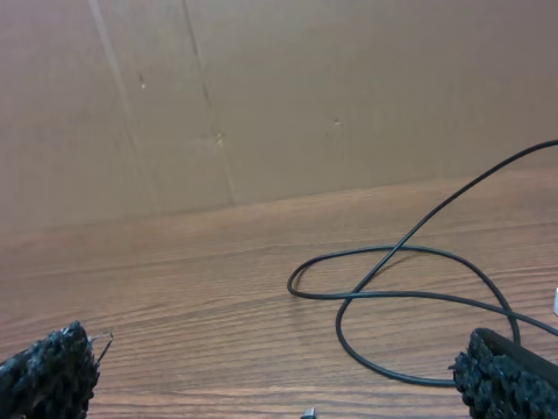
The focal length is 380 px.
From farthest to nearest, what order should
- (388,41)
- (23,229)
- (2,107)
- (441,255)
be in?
(23,229)
(2,107)
(388,41)
(441,255)

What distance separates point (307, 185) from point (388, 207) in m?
0.149

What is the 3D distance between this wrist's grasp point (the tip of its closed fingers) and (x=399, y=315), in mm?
289

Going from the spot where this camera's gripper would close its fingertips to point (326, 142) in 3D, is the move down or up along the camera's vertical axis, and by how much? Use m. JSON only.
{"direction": "up", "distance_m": 0.142}

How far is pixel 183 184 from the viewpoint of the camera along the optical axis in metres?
0.662

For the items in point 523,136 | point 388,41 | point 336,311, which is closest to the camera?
point 336,311

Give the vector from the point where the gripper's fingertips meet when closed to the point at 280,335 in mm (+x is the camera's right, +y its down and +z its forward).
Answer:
(1, 86, 266)

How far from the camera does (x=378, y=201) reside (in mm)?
573

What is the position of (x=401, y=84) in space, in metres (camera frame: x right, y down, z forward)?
(0.184, -0.187, 0.559)

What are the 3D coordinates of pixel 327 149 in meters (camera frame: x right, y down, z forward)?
(0.079, -0.097, 0.611)

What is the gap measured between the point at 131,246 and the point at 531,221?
1.835 feet

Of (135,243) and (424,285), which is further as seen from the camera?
(135,243)

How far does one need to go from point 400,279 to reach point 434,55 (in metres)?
0.341

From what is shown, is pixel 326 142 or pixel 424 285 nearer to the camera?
pixel 424 285

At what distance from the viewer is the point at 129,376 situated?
350 mm

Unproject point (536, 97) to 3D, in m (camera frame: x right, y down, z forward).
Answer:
(0.381, -0.166, 0.546)

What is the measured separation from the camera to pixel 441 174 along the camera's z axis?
23.94 inches

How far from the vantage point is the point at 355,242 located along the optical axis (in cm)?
48.3

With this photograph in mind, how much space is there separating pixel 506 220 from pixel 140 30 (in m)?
0.576

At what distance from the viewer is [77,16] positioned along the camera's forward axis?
564 mm

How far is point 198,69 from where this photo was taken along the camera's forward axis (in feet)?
1.902

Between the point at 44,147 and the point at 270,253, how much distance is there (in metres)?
0.458

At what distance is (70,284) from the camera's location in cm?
52.3

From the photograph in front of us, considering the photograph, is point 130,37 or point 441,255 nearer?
point 441,255

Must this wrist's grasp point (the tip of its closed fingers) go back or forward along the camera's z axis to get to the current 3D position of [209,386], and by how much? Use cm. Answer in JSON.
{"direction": "forward", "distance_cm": 22.6}

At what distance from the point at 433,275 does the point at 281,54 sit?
1.235ft

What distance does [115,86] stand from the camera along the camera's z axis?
1.976 feet
